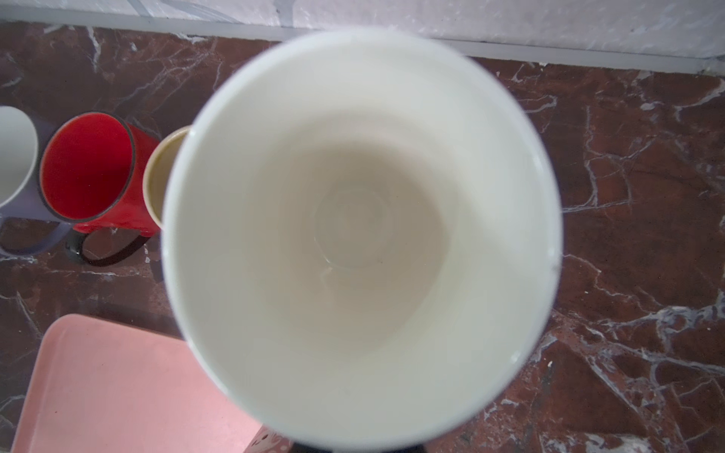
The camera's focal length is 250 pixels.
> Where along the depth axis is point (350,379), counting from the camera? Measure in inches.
2.7
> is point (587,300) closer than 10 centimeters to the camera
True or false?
false
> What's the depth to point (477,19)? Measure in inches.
10.8
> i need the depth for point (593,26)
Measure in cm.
26.2
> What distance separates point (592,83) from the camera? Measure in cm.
25.8
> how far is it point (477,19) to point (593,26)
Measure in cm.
11.5
